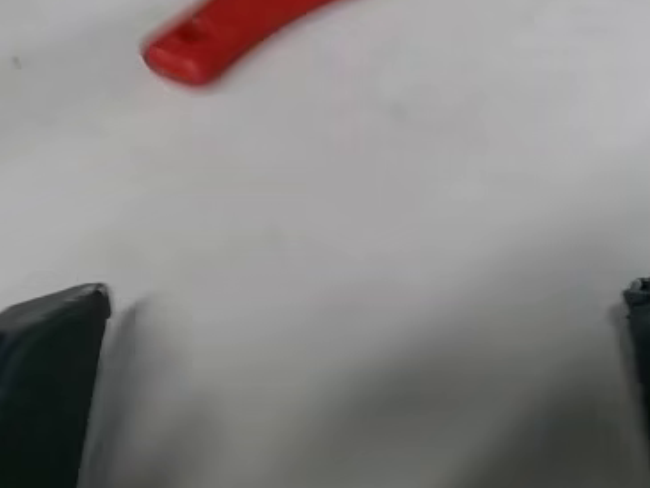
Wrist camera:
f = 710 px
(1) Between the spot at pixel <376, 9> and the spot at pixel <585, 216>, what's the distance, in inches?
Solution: 2.9 in.
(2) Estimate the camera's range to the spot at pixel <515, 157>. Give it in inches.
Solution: 5.0 in.
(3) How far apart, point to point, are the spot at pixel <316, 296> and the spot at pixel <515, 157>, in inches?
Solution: 1.8 in.
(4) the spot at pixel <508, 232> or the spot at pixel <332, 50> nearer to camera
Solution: The spot at pixel <508, 232>.
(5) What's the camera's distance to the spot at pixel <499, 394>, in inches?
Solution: 3.9 in.
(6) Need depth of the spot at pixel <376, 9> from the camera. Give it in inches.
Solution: 6.3 in.
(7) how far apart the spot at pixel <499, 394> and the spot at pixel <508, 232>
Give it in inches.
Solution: 1.2 in.
